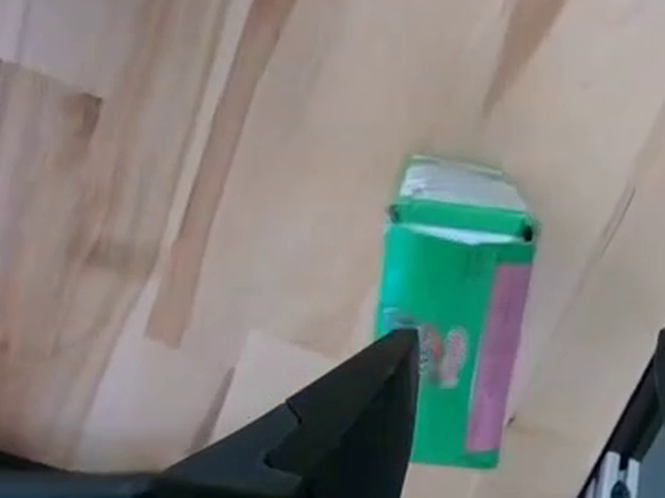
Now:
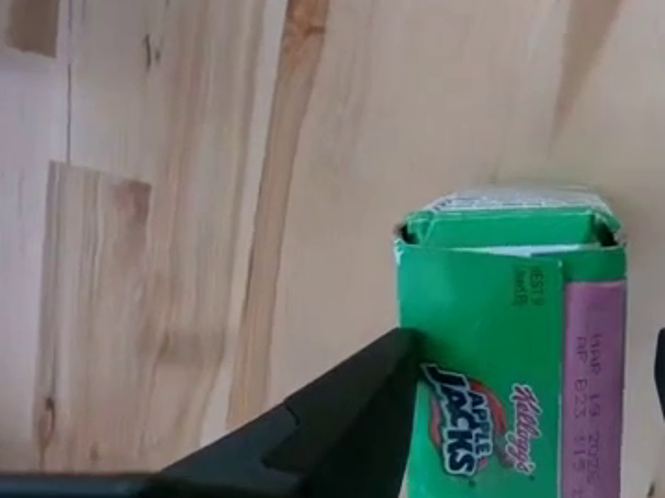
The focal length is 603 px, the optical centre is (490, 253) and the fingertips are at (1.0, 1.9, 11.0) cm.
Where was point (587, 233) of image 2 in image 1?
[517, 230]
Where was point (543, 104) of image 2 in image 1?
[476, 93]
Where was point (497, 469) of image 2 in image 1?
[433, 383]
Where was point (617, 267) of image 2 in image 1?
[531, 254]
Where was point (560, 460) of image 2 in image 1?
[474, 380]
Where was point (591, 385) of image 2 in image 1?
[501, 334]
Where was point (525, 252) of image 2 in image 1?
[475, 241]
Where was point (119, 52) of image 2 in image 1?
out of view
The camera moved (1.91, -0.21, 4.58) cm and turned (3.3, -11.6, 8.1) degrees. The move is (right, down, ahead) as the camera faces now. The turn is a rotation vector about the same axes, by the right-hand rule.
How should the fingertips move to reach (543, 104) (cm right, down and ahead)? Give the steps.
Match in image 1: (476, 93)
Lens distortion: small
Corrected for the turn = (476, 93) rotated by (-3.3, 11.6, -8.1) degrees = (578, 123)
Shift in x = 578 - 543 = 35 px
Pixels from centre = 578 - 490 = 88 px
Depth = (focal length * move right - pixels from centre * move ahead) / shift = (603 * 1.91 - 88 * 4.58) / 35 = (1151.73 - 403.04) / 35 = 748.69 / 35 = 21.4 cm
Right of the camera = (x - centre x) * depth / focal length = (543 - 490) * 21.4 / 603 = 1.9 cm
Down from the camera = (y - centre y) * depth / focal length = (104 - 253) * 21.4 / 603 = -5.3 cm
Offset = (right, down, depth) - fingertips = (1.9, -5.3, 21.4) - (1.0, 1.9, 11.0) = (0.9, -7.2, 10.4) cm
Is that point where the fingertips would close? no
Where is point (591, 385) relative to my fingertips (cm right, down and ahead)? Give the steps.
Match in image 1: (501, 334)
Lens distortion: small
Corrected for the turn = (501, 334) rotated by (-3.3, 11.6, -8.1) degrees = (640, 361)
Shift in x = 640 - 591 = 49 px
Pixels from centre = 640 - 490 = 150 px
Depth = (focal length * move right - pixels from centre * move ahead) / shift = (603 * 1.91 - 150 * 4.58) / 49 = (1151.73 - 687) / 49 = 464.73 / 49 = 9.5 cm
Right of the camera = (x - centre x) * depth / focal length = (591 - 490) * 9.5 / 603 = 1.6 cm
Down from the camera = (y - centre y) * depth / focal length = (385 - 253) * 9.5 / 603 = 2.1 cm
Offset = (right, down, depth) - fingertips = (1.6, 2.1, 9.5) - (1.0, 1.9, 11.0) = (0.6, 0.2, -1.5) cm
Is that point where the fingertips would close? yes
